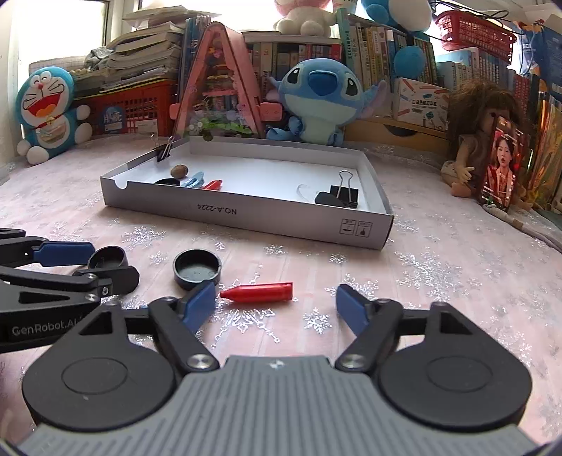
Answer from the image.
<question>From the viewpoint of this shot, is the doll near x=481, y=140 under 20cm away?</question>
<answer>No.</answer>
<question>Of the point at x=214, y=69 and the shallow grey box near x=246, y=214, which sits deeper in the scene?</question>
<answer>The more distant is the point at x=214, y=69.</answer>
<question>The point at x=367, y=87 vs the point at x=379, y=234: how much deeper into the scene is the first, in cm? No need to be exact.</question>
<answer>29cm behind.</answer>
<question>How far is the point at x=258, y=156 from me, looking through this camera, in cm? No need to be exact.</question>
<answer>The point at x=258, y=156 sits about 42cm away.</answer>
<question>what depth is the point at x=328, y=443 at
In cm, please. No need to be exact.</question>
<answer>Roughly 3cm.</answer>
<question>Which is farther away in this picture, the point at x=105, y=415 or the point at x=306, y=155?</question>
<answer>The more distant is the point at x=306, y=155.</answer>
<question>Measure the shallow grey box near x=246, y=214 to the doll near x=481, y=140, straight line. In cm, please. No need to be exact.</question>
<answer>Looks like 45cm.</answer>
